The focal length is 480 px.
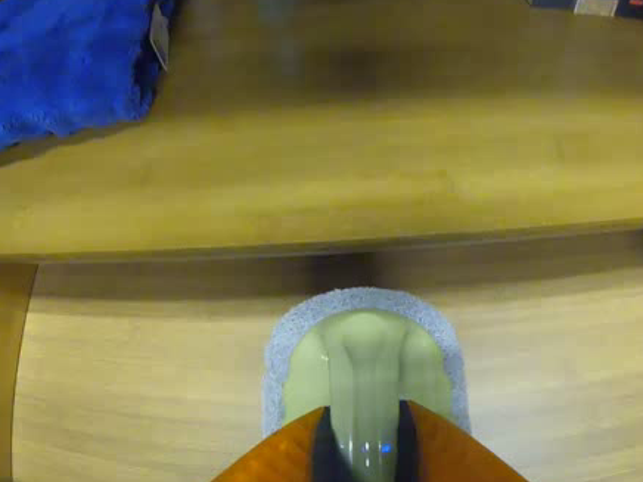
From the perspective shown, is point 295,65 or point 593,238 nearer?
point 295,65

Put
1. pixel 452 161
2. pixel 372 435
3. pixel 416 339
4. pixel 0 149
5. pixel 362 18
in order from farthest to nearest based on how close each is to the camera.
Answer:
pixel 362 18 → pixel 0 149 → pixel 452 161 → pixel 416 339 → pixel 372 435

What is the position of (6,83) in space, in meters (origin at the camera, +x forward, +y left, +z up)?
(0.216, 0.181, 0.099)

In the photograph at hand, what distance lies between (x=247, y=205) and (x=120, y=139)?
0.101m

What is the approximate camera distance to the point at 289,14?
30.4 centimetres

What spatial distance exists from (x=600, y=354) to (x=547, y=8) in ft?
0.912

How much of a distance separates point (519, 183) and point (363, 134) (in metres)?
0.081

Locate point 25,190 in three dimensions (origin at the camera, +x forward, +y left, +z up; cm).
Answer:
(24.6, 17.6, 3.2)

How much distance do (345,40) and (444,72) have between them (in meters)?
0.071

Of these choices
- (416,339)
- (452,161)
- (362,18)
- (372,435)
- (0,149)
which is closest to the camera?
(372,435)

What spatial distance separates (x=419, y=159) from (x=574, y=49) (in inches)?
5.92

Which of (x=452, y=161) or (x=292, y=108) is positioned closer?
(x=452, y=161)

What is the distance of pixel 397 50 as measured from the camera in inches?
10.46

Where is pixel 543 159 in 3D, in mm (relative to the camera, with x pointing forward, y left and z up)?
(210, -105, 44)

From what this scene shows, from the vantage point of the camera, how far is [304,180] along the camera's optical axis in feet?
0.730

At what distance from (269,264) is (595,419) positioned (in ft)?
0.827

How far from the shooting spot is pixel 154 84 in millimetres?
266

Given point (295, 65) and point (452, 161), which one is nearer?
point (452, 161)

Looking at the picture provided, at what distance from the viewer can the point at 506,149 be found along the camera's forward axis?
0.708ft

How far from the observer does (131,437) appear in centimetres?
28.6

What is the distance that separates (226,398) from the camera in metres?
0.294

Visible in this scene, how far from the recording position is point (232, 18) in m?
0.310

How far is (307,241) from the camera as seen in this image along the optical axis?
206 millimetres
